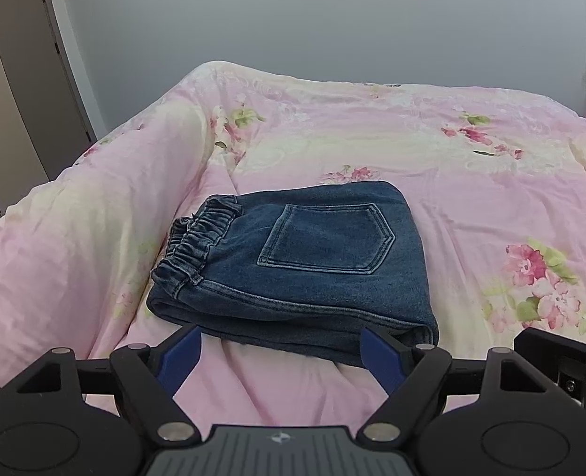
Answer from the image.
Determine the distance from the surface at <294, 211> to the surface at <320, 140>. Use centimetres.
33.3 cm.

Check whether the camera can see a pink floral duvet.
Yes.

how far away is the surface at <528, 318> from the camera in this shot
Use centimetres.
32.1 cm.

